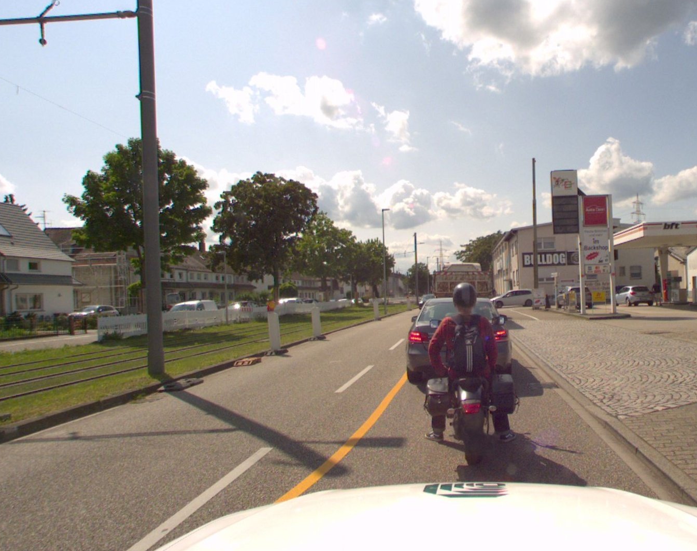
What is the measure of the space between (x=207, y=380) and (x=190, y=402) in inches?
105

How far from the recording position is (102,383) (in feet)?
35.9

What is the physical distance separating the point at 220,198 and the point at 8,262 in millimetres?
15397

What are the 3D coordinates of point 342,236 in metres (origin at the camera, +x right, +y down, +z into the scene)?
(-0.17, -4.51, 60.38)

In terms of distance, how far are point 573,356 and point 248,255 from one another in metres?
32.4

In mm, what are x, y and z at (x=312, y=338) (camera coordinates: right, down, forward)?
(-1140, 2324, 19186)

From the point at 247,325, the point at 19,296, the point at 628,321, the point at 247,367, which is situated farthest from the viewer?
the point at 19,296

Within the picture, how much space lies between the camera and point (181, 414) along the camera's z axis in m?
7.64

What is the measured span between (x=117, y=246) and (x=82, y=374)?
1416cm

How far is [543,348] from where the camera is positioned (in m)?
12.4

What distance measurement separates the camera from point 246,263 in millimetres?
41035

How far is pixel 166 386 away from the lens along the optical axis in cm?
1017

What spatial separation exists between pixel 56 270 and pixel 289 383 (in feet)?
145

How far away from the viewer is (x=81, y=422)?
7831 millimetres

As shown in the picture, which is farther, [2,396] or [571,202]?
[571,202]

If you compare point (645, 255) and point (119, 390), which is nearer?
point (119, 390)

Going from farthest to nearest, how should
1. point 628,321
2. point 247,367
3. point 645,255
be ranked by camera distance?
point 645,255
point 628,321
point 247,367

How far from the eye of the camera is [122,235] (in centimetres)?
2611

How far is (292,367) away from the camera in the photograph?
11800 millimetres

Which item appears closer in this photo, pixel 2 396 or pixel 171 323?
pixel 2 396

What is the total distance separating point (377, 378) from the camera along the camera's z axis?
9.39 m

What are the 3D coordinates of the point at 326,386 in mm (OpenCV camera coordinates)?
(-287, 1874, 8751)

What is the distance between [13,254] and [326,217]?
1172 inches
